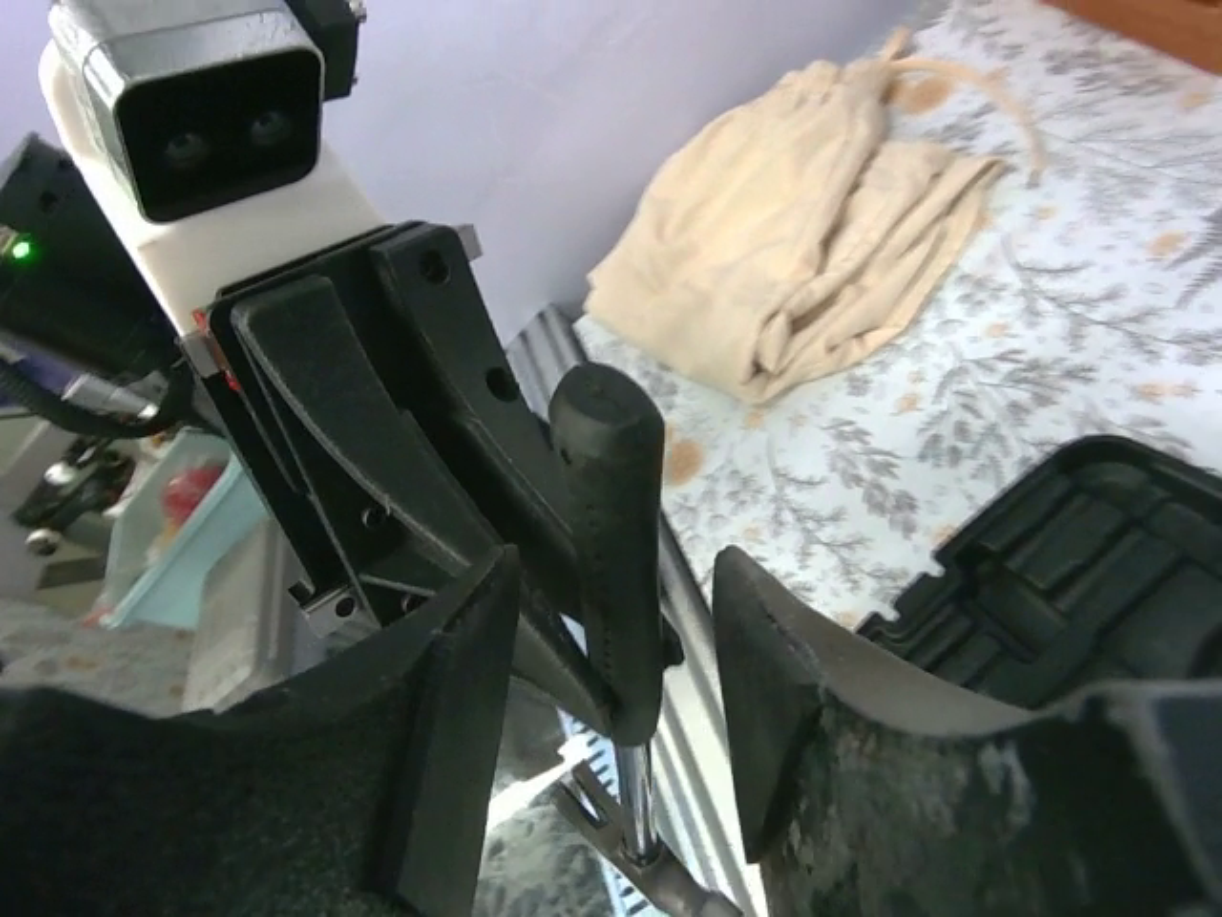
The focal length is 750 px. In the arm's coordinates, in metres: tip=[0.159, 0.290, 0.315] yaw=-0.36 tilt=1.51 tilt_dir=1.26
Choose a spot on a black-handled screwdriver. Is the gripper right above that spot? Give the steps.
Black-handled screwdriver: at (608, 430)
Going straight down, the gripper lands at: (614, 560)
Gap right in the image: about 0.026 m
Gap up in the image: about -0.002 m
Image right, in the arm's axes = (cos(yaw), sin(yaw)) = (cos(-0.36), sin(-0.36)) = (0.936, -0.352)
Image up, in the arm's axes = (-sin(yaw), cos(yaw)) = (0.352, 0.936)
Move = gap right * image right + gap up * image up = 0.026 * (0.936, -0.352) + (-0.002) * (0.352, 0.936) = (0.024, -0.011) m
Goal = tip + move = (0.159, 0.290) + (0.024, -0.011) = (0.183, 0.279) m
Length of the move = sqrt(0.024^2 + (-0.011)^2) = 0.026 m
Lined up (within 0.02 m)? 0.026 >= 0.02, so no
